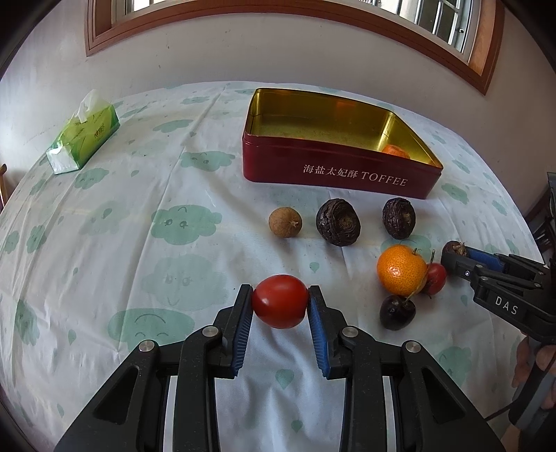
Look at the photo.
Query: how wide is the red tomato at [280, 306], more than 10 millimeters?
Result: yes
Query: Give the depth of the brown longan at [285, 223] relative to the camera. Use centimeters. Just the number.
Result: 15.8
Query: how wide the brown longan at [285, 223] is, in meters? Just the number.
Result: 0.026
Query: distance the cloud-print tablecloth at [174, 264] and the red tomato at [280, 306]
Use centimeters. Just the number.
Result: 9.4
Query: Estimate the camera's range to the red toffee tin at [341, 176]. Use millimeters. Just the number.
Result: 205
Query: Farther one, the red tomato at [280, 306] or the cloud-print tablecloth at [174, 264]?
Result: cloud-print tablecloth
